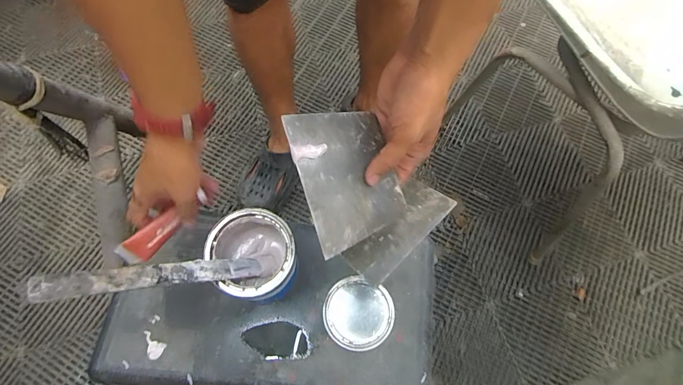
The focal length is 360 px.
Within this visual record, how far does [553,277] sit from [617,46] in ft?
1.676

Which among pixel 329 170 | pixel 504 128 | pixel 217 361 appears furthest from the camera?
pixel 504 128

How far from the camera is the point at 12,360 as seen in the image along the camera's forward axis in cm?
75.2

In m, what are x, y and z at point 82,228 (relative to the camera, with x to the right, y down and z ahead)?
(-0.613, 0.085, 0.859)

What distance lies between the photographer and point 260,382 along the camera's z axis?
0.483 metres

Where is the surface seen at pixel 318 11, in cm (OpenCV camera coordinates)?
(-7.3, -56.8, 114.1)

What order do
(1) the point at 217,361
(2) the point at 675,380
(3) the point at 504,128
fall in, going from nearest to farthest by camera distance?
(1) the point at 217,361
(2) the point at 675,380
(3) the point at 504,128

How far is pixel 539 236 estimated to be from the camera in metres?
0.872

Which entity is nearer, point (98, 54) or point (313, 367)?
point (313, 367)

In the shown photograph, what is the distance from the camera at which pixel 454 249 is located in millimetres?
890

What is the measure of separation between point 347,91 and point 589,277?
77.2 cm

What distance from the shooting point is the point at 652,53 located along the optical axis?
64.0cm

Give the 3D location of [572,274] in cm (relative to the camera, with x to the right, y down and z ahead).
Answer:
(54.8, 19.5, 86.0)

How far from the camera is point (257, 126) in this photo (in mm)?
985

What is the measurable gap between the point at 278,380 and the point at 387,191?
30.5cm

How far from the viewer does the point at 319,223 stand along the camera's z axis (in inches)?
13.96

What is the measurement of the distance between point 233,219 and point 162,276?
106 mm

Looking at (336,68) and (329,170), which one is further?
(336,68)

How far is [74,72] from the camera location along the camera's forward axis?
101.9 cm

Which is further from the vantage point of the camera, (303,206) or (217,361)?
(303,206)

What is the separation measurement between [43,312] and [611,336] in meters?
1.249

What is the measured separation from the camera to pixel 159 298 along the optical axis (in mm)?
508

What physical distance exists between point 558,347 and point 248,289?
72.6 cm
